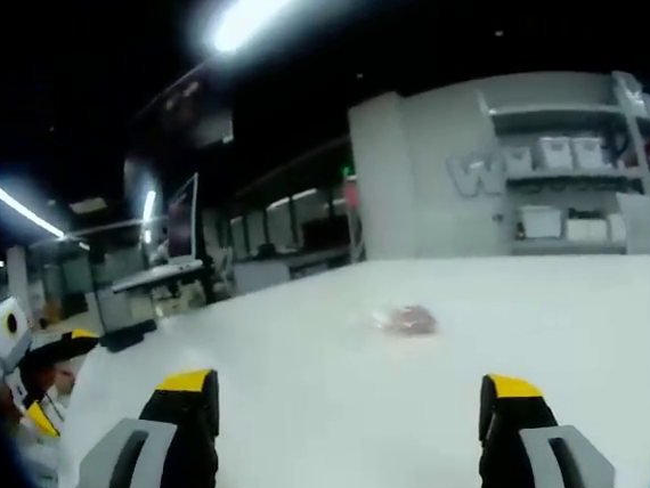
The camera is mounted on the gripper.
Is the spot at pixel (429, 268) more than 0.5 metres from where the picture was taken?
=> yep
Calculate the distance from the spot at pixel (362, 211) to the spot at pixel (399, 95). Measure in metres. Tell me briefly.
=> roughly 1.62 metres
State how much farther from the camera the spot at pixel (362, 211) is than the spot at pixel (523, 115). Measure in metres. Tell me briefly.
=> Roughly 1.54 metres farther from the camera.
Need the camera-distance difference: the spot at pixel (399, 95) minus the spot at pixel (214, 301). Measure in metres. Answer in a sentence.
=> My estimate is 1.78 metres.
